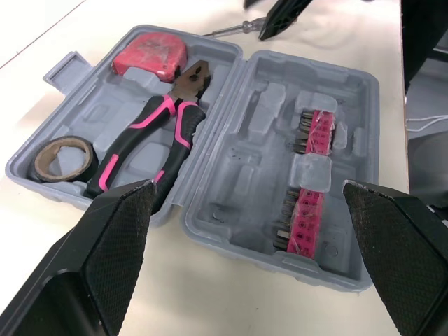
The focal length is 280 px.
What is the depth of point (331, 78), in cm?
25.8
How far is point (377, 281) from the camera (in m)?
0.081
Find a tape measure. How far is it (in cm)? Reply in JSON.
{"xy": [150, 57], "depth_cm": 25.6}
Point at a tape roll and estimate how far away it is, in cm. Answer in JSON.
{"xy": [62, 158], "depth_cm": 20.3}
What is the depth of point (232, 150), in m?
0.212
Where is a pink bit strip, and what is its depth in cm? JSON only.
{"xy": [305, 222], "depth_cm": 17.7}
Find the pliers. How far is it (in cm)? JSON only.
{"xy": [186, 127], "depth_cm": 21.6}
